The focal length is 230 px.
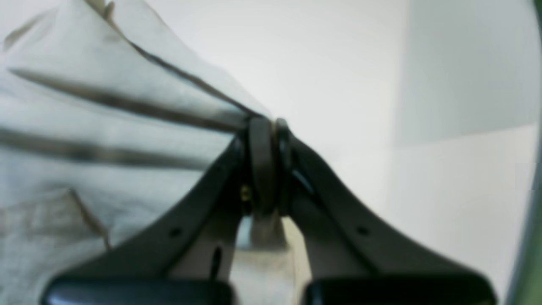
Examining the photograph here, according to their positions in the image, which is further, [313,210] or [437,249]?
[437,249]

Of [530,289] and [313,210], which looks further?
[530,289]

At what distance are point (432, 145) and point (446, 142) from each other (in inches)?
0.44

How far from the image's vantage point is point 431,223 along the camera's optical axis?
6.28 inches

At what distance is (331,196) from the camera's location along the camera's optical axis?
70 mm

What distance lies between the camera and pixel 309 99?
18.3 centimetres

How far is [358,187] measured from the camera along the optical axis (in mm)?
167

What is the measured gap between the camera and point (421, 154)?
170mm

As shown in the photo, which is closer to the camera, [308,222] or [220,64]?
[308,222]

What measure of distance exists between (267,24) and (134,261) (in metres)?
0.201

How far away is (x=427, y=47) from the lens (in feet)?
0.612

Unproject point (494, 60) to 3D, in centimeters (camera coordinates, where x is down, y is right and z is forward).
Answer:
(-7.4, 17.8, 18.2)

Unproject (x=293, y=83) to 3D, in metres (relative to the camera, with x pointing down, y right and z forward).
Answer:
(-0.056, 0.018, 0.186)

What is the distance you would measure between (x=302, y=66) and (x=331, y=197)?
0.476 feet

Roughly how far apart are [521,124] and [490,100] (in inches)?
1.10

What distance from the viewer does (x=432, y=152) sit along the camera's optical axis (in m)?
0.170

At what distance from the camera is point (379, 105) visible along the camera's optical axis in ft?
0.586

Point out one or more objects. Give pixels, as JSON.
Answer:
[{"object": "t-shirt", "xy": [127, 127]}]
